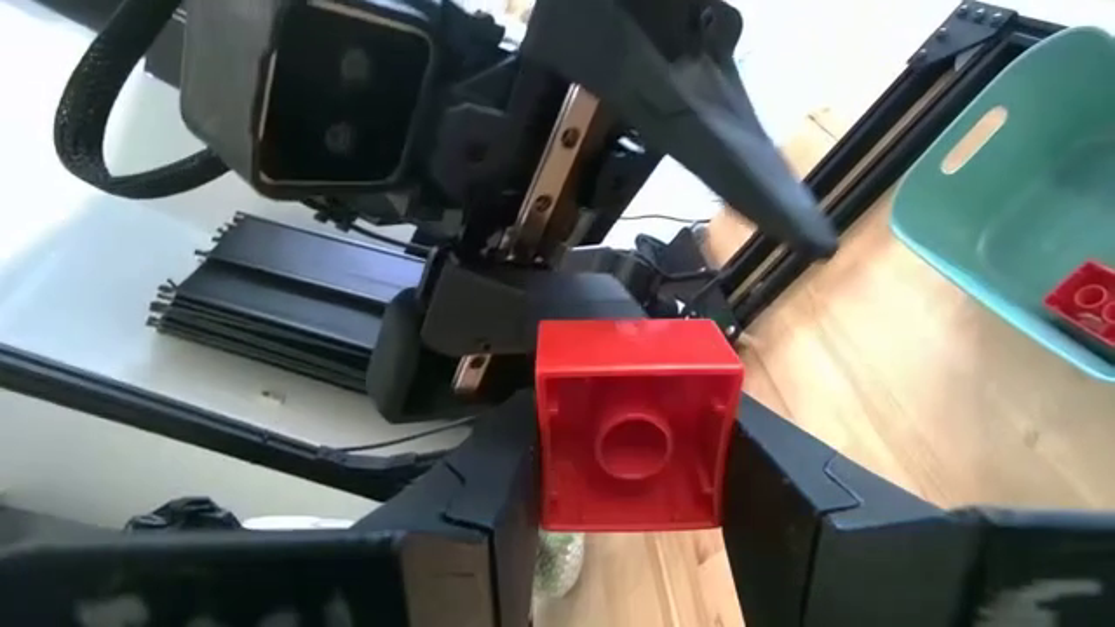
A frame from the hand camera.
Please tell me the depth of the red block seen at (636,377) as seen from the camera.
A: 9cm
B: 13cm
A
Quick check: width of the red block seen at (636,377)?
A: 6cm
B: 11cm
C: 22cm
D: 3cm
D
